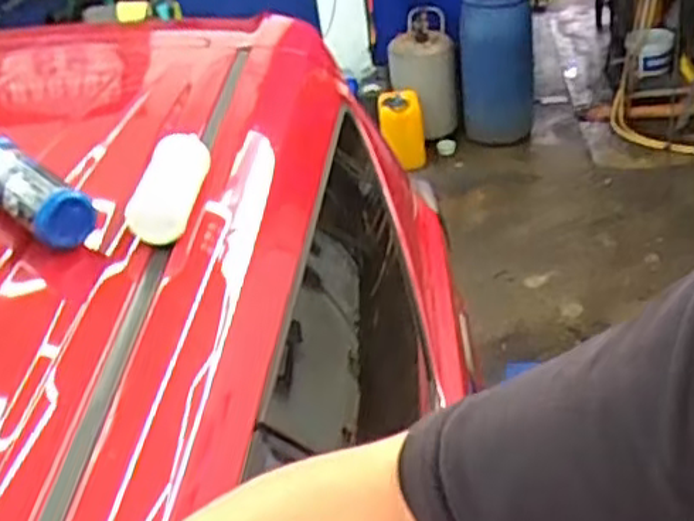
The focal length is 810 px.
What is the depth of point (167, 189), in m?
0.854
